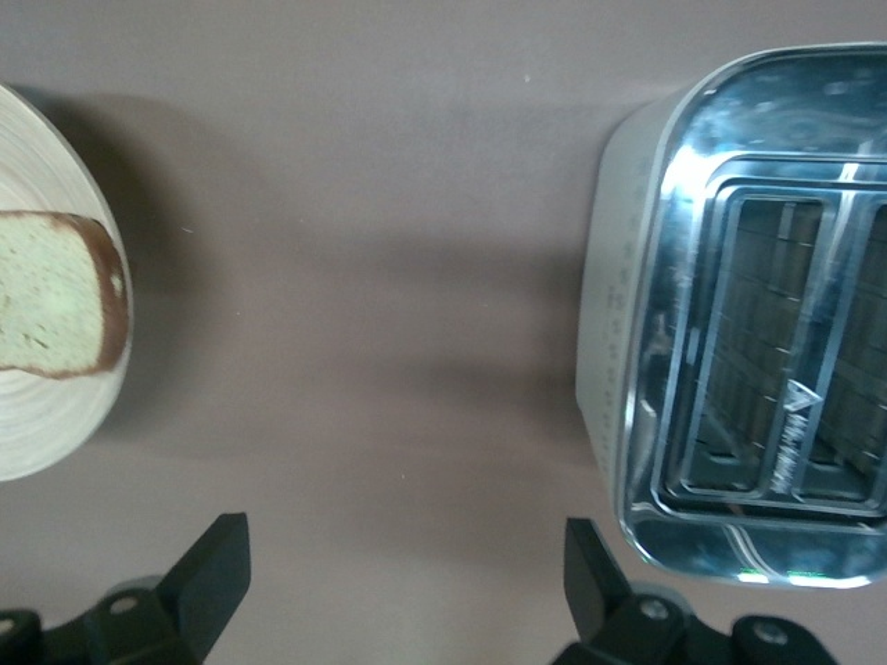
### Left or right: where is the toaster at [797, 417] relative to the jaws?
Right

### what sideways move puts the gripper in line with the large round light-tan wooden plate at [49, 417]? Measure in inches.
Left by 12.8 in

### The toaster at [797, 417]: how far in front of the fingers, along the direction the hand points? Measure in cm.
7.6 cm

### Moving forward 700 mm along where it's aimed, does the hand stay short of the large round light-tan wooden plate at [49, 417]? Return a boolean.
False

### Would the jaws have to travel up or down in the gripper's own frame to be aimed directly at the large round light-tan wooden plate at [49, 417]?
Down

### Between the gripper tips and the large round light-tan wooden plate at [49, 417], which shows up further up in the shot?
The large round light-tan wooden plate at [49, 417]

